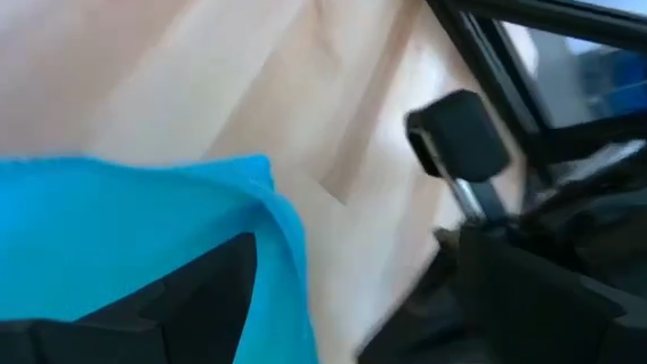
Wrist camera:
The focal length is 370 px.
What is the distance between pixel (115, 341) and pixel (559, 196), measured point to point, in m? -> 0.193 m.
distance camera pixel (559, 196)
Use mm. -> 178 mm.
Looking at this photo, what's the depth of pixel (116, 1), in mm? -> 151 mm.
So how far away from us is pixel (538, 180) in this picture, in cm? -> 44.2 cm.
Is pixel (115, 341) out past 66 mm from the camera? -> No.
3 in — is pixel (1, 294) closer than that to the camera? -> No.
